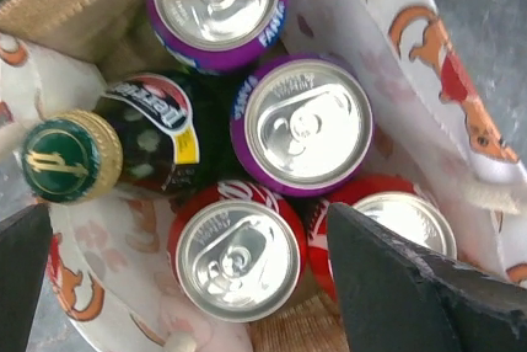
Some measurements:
The green Perrier bottle has a depth from the camera of 7.6 inches.
The span of the red can at pixel column 236, row 249 from edge to edge is 2.4 inches.
